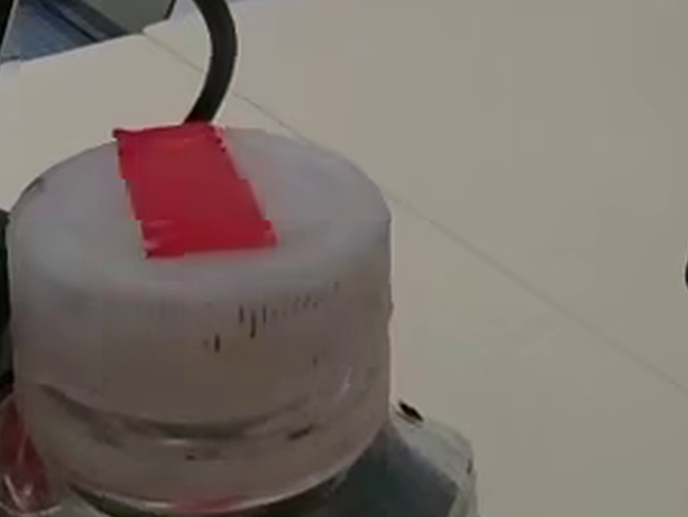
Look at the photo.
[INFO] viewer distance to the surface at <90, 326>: 3.7 in
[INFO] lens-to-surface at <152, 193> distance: 4.1 in
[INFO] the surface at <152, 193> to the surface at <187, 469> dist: 1.1 in
